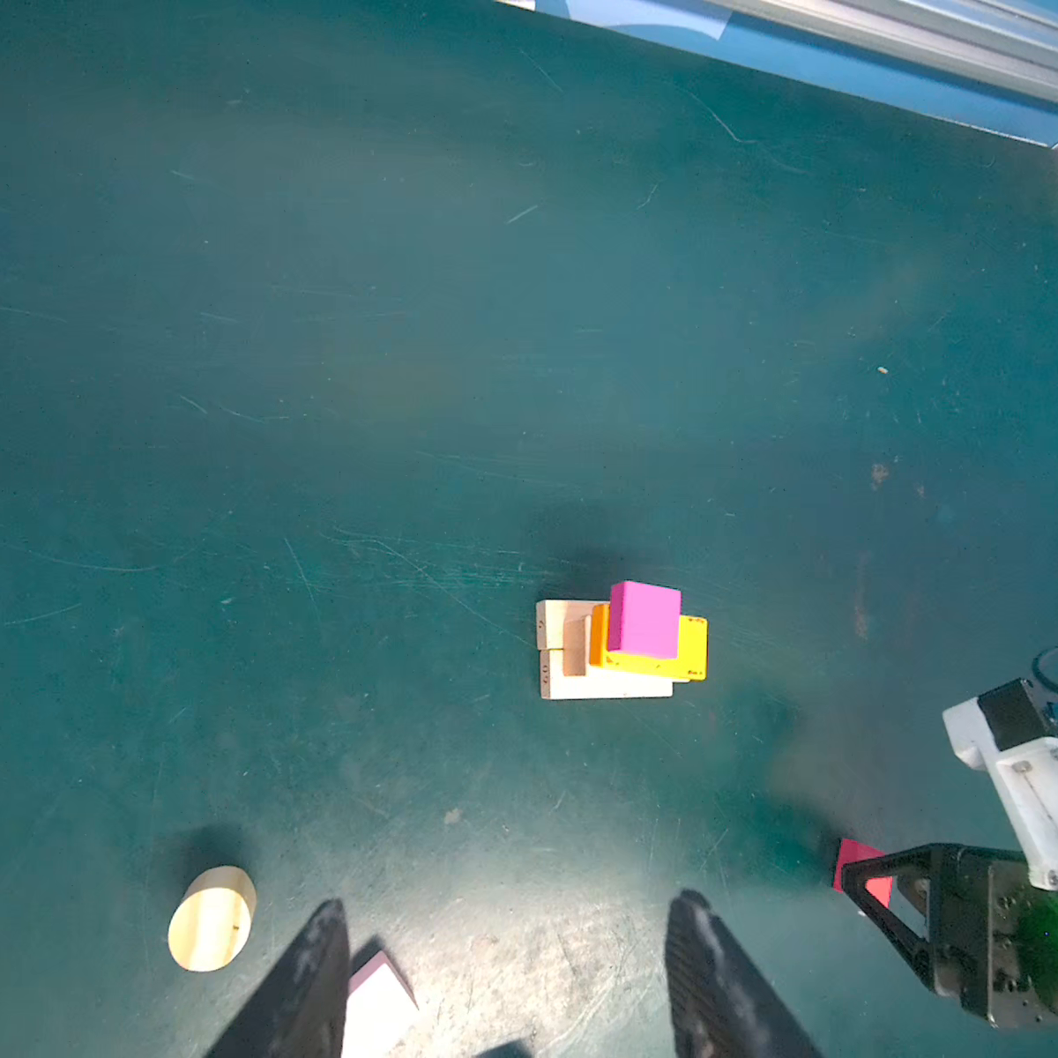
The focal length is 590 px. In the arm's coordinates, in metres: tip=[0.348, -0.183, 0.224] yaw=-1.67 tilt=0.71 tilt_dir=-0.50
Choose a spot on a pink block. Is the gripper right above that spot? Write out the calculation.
Pink block: pixel (644, 611)
Spot straight below the gripper: (364, 771)
Error right in the picture: about 0.115 m
Error up in the picture: about 0.068 m
Picture right, in the arm's axes = (cos(yaw), sin(yaw)) = (cos(-1.67), sin(-1.67)) = (-0.099, -0.995)
Picture up, in the arm's axes = (-sin(yaw), cos(yaw)) = (0.995, -0.099)
Move = error right * picture right + error up * picture up = 0.115 * (-0.099, -0.995) + 0.068 * (0.995, -0.099) = (0.056, -0.121) m
Target = tip + move = (0.348, -0.183) + (0.056, -0.121) = (0.404, -0.304) m
Distance to move = sqrt(0.056^2 + (-0.121)^2) = 0.133 m
Lined up (within 0.02 m)? 0.133 >= 0.02, so no
